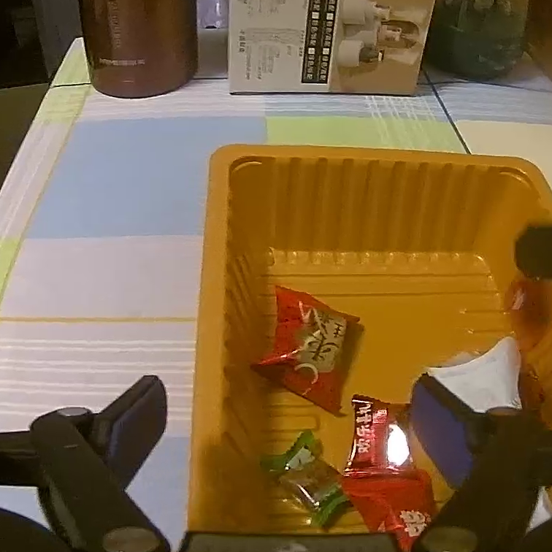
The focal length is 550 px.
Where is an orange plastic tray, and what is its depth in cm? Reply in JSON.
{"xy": [225, 244], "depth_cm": 26.3}
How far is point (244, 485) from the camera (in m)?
0.208
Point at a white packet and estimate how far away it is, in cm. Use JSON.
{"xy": [485, 379], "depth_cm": 24.1}
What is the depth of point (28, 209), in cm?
36.7
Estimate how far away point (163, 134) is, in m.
0.440
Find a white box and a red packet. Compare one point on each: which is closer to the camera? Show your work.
White box: pixel (326, 9), depth ~ 43.5 cm
Red packet: pixel (309, 350), depth ~ 26.5 cm
Compare the depths: 26.5 < 43.5
Answer: red packet
